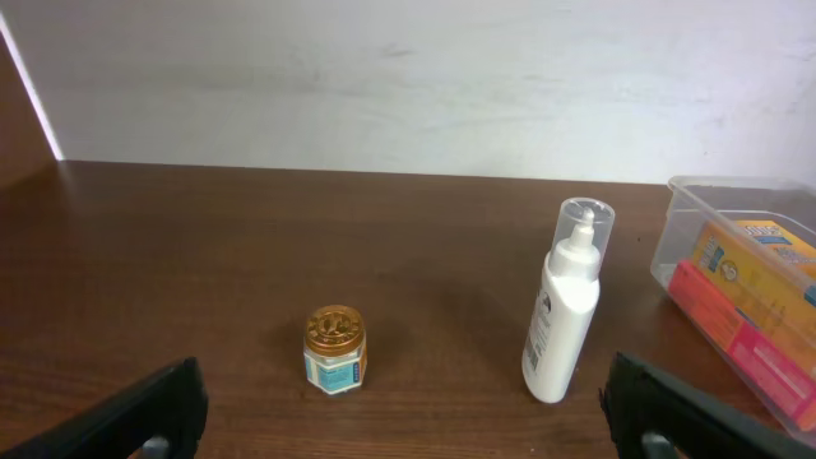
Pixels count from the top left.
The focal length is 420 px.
longest side of the small gold-lidded jar at pixel (335,358):
6.0 centimeters
estimated width of the small gold-lidded jar at pixel (335,358):
4.0 centimeters
the white bottle at pixel (570,288) - width:
3.3 centimeters
depth of the white bottle at pixel (570,288):
23.8 centimeters
range to the small gold-lidded jar at pixel (335,358):
26.7 centimeters
straight-line distance the small gold-lidded jar at pixel (335,358) to the white bottle at pixel (570,288):
15.1 centimeters
